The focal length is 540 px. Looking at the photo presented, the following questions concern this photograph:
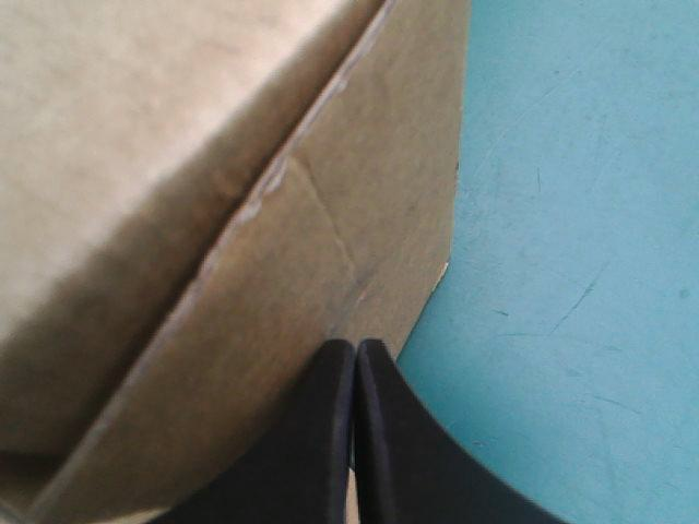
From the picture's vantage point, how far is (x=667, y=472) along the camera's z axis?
20.9cm

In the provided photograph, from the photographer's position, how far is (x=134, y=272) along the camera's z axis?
0.063m

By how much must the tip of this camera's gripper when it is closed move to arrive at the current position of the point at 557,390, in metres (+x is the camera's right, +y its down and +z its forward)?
(0.085, 0.031, 0.102)

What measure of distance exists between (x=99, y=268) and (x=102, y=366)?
0.042ft

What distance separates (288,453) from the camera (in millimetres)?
75

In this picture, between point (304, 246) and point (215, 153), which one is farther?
point (304, 246)

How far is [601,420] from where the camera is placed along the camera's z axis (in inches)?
8.60

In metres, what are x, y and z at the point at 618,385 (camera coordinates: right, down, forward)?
(0.110, 0.060, 0.221)

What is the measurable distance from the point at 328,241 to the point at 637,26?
9.31 inches

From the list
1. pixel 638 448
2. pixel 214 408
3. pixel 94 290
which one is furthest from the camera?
pixel 638 448

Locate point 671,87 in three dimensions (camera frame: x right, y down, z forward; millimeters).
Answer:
(147, -68, 247)

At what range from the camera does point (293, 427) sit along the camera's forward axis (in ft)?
0.271

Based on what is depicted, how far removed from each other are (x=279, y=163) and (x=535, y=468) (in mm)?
198

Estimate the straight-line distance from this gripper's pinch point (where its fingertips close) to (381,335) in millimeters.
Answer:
50

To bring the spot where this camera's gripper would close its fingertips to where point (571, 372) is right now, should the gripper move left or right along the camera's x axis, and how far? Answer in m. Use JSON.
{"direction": "right", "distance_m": 0.091}

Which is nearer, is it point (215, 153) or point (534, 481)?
point (215, 153)

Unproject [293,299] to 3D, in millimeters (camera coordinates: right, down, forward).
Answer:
(-9, 11, 93)

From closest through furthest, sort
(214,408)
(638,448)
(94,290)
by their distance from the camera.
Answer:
1. (94,290)
2. (214,408)
3. (638,448)

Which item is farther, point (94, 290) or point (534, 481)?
point (534, 481)

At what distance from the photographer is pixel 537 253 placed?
24.0 centimetres

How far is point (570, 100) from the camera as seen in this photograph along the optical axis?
254mm

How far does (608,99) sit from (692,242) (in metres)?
0.074

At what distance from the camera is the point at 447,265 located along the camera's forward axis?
0.237 meters

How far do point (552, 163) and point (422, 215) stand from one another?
0.423 ft

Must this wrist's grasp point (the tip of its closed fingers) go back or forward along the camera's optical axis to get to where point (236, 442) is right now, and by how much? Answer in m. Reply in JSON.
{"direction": "back", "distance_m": 0.022}

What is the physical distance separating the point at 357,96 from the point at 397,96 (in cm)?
1.5

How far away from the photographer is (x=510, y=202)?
247mm
